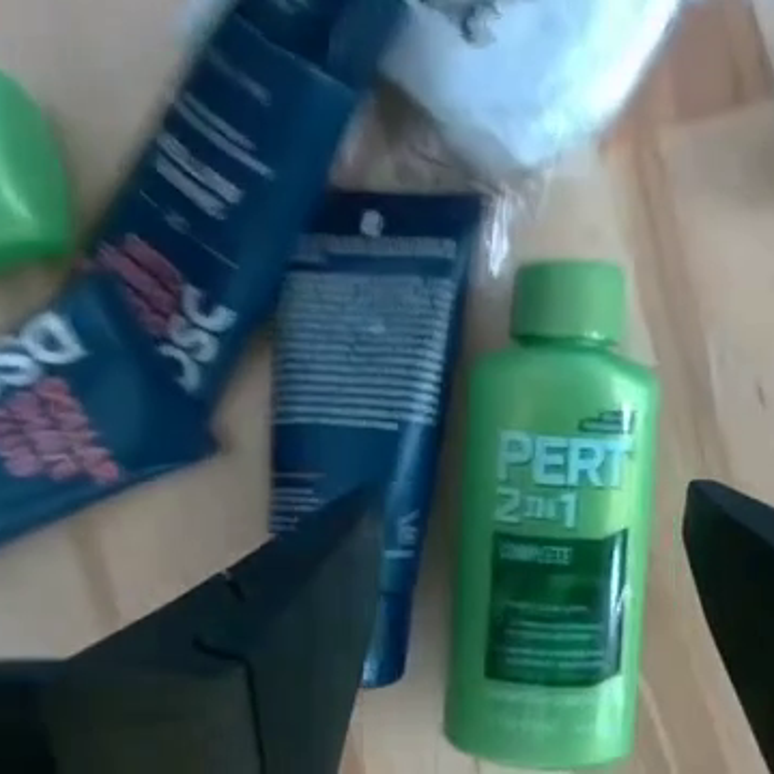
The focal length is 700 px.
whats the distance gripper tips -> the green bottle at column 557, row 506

About 2.0 cm.

